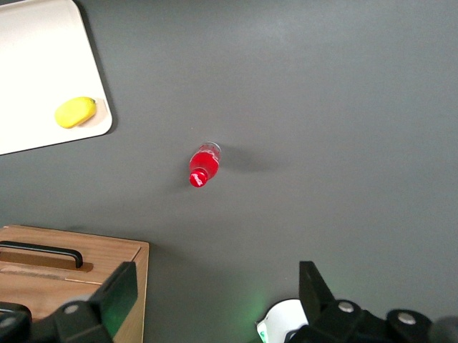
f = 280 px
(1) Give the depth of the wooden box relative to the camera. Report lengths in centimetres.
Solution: 48.4
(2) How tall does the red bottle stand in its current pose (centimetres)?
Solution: 18.2
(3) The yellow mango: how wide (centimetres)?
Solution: 4.7
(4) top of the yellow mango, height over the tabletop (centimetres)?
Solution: 4.6
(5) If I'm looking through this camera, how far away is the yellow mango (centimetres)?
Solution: 53.1
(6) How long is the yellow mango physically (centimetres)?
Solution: 8.1
